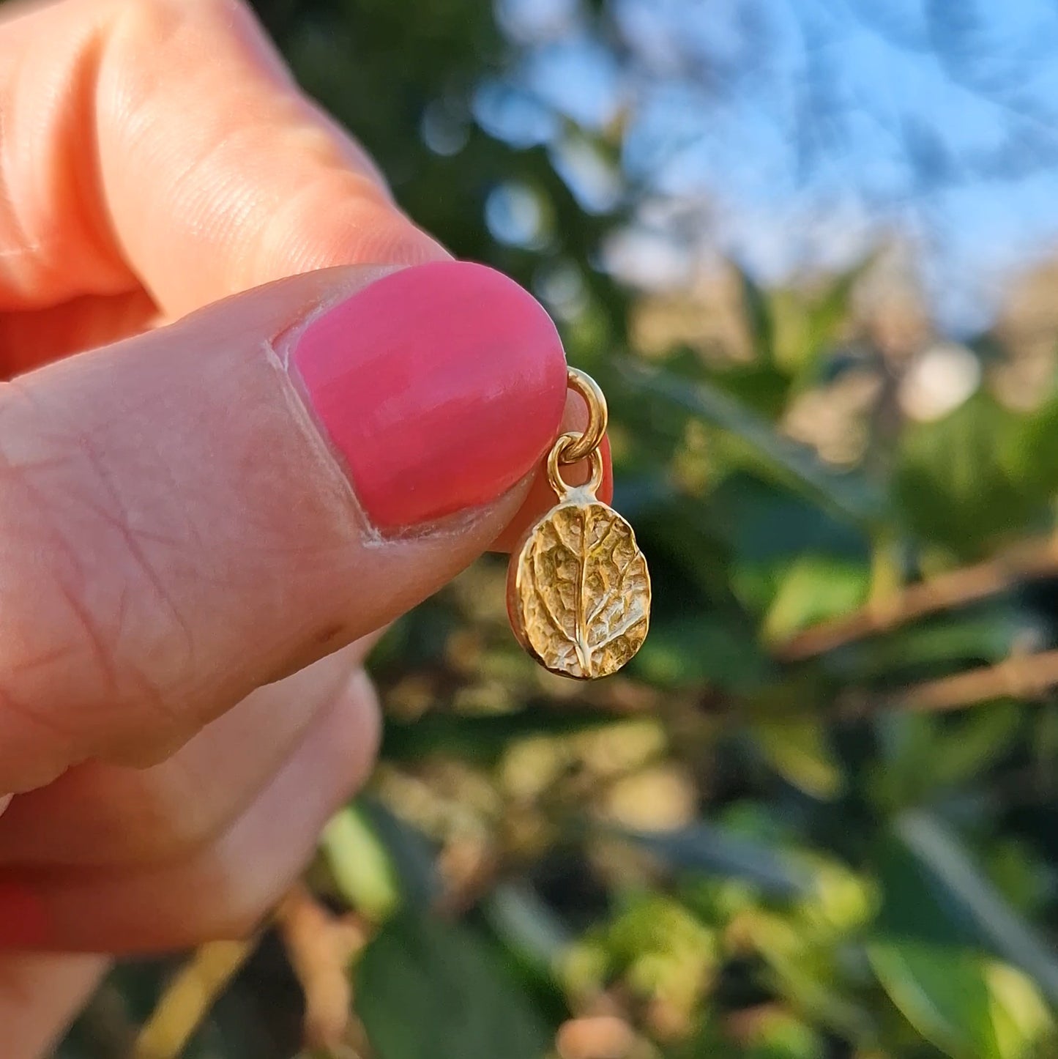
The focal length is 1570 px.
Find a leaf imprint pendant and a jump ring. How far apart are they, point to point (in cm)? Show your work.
Leaf imprint pendant: at (579, 567), depth ≈ 7.7 cm
Jump ring: at (593, 417), depth ≈ 7.9 cm
Gap in the image plane ≈ 0.8 cm
Depth gap = 7.9 - 7.7 = 0.2 cm
Distance = √(gap in the image plane² + depth gap²) = √(0.8² + 0.2²) = 0.8 cm
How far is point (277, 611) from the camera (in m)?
0.070
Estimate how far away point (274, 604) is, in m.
0.070
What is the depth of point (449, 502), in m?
0.074
